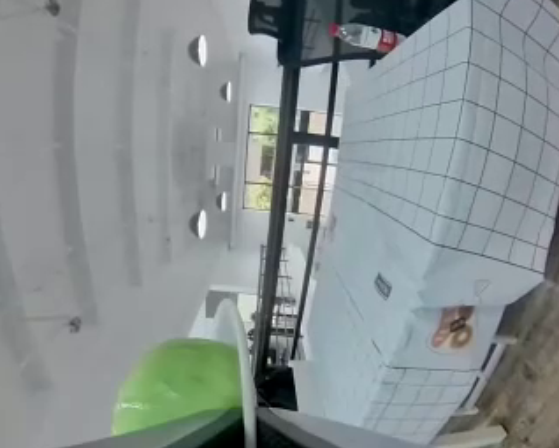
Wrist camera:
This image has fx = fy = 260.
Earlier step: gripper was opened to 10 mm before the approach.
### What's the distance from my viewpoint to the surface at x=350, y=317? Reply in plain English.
In this image, the depth of the surface at x=350, y=317 is roughly 30.3 in.

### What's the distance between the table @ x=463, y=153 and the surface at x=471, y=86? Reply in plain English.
The real-world distance between the table @ x=463, y=153 and the surface at x=471, y=86 is approximately 4.3 in.

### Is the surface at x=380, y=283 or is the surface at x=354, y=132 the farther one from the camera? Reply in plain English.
As for the surface at x=380, y=283 and the surface at x=354, y=132, the farther away is the surface at x=354, y=132.

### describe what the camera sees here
A sideways wide-angle view of a bright white room with round ceiling lights, a window, white surfaces with a black grid pattern, and a bright green object near the camera.

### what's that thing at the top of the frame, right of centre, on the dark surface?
It's a clear plastic bottle with a red cap and a red label.

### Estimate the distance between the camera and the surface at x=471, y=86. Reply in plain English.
The surface at x=471, y=86 has a depth from the camera of 14.8 in.

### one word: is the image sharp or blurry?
Blurry

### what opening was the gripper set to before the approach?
The gripper was opened to 10 mm.

